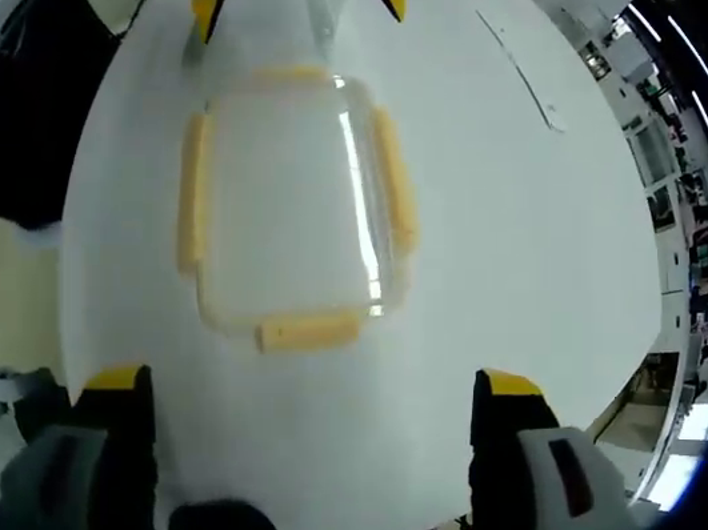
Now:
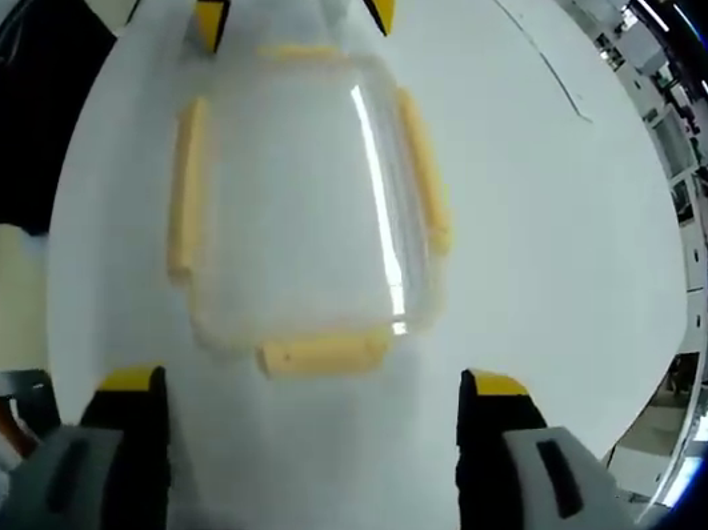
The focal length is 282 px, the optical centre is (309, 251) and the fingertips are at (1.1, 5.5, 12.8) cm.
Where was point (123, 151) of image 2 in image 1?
[132, 154]
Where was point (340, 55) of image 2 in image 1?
[328, 75]
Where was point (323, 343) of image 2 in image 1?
[311, 321]
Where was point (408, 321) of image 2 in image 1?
[383, 305]
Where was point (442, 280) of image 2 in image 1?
[407, 273]
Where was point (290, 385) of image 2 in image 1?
[282, 357]
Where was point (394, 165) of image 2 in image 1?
[368, 179]
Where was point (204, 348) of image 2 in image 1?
[211, 328]
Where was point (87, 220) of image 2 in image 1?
[99, 217]
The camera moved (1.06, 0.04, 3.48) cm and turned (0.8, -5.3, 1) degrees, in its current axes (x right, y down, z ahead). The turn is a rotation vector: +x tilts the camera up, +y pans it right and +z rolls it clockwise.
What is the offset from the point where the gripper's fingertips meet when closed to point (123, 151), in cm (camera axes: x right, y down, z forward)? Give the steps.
Same point in image 1: (132, 154)
Lens distortion: too large to triangulate
Estimated depth ≈ 16.7 cm
Right of the camera ≈ -14.0 cm
Down from the camera ≈ -7.6 cm
Offset = (right, down, depth) − fingertips = (-14.0, -7.6, 16.7) − (1.1, 5.5, 12.8) = (-15.1, -13.1, 3.9) cm
Would closing now pinch that exact spot? no
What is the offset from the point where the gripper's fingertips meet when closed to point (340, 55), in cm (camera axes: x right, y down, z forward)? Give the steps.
Same point in image 1: (328, 75)
Lens distortion: too large to triangulate
Estimated depth ≈ 19.0 cm
Right of the camera ≈ 2.5 cm
Down from the camera ≈ -16.3 cm
Offset = (right, down, depth) − fingertips = (2.5, -16.3, 19.0) − (1.1, 5.5, 12.8) = (1.4, -21.8, 6.2) cm
Would closing now pinch that exact spot? no
